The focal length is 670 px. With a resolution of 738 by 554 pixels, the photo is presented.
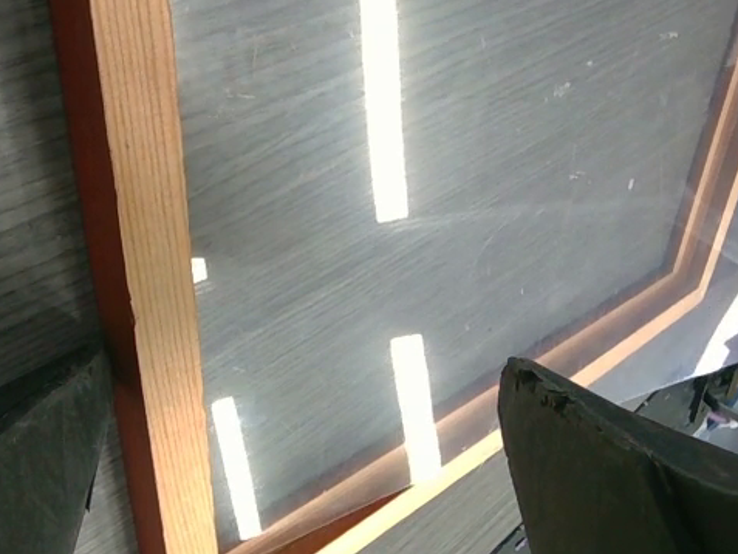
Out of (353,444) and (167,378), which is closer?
(167,378)

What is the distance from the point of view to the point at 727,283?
48.5 centimetres

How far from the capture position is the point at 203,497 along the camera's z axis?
0.543ft

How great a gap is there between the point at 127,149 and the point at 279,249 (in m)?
0.064

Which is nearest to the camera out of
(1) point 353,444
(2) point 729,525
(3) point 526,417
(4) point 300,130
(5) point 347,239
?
(2) point 729,525

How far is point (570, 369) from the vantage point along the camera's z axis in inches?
13.58

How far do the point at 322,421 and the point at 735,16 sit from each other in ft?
0.884

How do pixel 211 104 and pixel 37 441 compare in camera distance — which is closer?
pixel 37 441

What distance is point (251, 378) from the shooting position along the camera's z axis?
0.607ft

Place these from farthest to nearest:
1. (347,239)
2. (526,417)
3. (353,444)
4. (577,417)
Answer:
(353,444) > (347,239) > (526,417) > (577,417)

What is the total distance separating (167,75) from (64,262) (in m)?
0.046

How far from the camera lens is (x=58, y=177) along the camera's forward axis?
126 millimetres

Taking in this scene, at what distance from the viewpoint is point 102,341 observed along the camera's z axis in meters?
0.144

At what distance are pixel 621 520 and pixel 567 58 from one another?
0.602 ft

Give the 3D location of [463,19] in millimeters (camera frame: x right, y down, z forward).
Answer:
(26, -73, 191)

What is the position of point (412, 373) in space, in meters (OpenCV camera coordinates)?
(0.015, 0.035, 0.243)

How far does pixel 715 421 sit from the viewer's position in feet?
1.973

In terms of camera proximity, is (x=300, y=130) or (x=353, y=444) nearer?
(x=300, y=130)

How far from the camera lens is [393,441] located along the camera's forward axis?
251 millimetres

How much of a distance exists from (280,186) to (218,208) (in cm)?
1.8

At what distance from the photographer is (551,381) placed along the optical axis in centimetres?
12.4

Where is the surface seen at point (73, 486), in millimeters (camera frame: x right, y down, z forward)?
(-57, 41, 124)

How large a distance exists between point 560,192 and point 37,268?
0.202 metres
